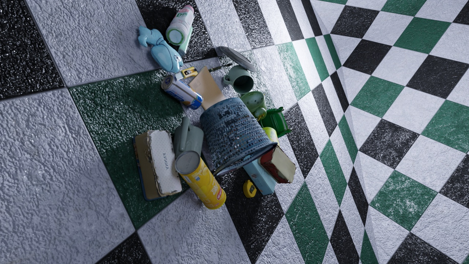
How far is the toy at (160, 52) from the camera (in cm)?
100.3
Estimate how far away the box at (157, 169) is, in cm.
84.7
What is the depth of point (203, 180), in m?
0.879
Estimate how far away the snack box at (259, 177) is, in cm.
128.6
